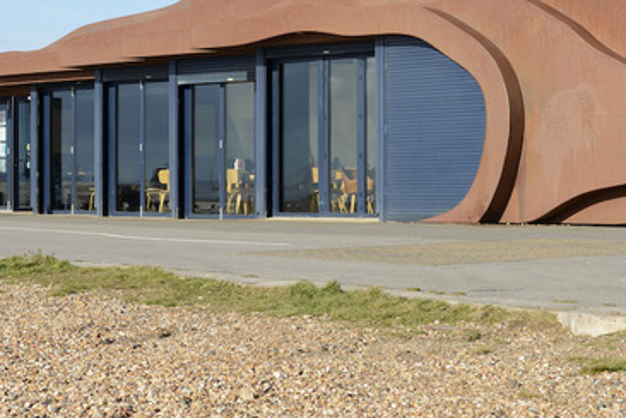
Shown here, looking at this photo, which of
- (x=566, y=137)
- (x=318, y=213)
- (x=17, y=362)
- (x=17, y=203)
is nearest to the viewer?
(x=17, y=362)

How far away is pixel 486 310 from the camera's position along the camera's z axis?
11.2m

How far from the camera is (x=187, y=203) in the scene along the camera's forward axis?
3465 centimetres

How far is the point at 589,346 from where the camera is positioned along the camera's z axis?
9477 mm

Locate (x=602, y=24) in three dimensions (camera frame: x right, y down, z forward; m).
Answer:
(5.95, -3.77, 27.16)

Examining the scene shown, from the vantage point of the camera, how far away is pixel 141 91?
117 feet

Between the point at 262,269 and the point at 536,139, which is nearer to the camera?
the point at 262,269

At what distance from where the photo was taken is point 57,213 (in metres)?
39.4

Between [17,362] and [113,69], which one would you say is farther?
[113,69]

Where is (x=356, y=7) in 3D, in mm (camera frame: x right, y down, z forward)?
(966, -4457, 29504)

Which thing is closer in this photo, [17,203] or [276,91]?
[276,91]

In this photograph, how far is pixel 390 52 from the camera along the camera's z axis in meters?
29.7

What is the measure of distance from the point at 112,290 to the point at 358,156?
1727cm

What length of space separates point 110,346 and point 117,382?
1605mm

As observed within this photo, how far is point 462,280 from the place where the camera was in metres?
14.9

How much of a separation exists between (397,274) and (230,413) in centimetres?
813

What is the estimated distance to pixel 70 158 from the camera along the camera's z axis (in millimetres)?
38294

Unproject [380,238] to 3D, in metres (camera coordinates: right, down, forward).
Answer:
(1.17, 0.52, 23.30)

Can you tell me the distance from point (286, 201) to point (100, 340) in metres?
22.1

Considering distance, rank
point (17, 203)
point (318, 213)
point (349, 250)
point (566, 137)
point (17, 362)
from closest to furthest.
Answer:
1. point (17, 362)
2. point (349, 250)
3. point (566, 137)
4. point (318, 213)
5. point (17, 203)

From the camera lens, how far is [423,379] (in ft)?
27.9

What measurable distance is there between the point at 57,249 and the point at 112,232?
17.1ft

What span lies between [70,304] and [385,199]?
58.2 ft
